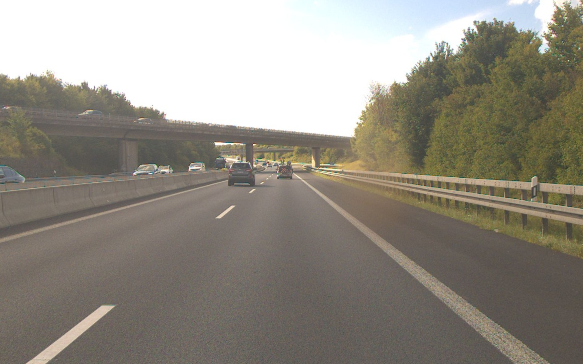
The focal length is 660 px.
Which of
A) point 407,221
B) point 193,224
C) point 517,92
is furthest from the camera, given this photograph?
point 517,92

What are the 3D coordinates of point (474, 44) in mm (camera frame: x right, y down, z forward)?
(11231, -8052, 40136)

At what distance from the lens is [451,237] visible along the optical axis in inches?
575

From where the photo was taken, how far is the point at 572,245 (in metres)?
12.2

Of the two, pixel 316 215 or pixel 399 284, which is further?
pixel 316 215

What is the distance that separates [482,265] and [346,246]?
2.93m

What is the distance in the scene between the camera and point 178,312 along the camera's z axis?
7006 millimetres

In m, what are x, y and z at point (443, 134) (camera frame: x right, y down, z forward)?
(9.01, -2.71, 38.71)

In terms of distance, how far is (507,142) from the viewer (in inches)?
1041

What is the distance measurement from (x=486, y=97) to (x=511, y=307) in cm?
2649

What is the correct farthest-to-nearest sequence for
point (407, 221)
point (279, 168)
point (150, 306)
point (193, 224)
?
point (279, 168)
point (407, 221)
point (193, 224)
point (150, 306)

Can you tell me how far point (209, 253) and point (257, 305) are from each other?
437 cm

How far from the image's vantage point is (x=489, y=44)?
39.8 metres

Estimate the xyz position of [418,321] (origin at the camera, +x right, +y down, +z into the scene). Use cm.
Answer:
(128, 133, 663)

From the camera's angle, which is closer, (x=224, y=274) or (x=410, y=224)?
(x=224, y=274)

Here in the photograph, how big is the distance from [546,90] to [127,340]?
23.8 metres

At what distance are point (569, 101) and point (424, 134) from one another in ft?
74.8

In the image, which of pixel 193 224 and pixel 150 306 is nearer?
pixel 150 306

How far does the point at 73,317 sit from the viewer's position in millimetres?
6659

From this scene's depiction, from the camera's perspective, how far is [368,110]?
72326 millimetres

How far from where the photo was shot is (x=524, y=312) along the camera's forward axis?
708 centimetres

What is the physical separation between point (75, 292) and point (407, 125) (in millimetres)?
39140

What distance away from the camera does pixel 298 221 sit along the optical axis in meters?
18.3
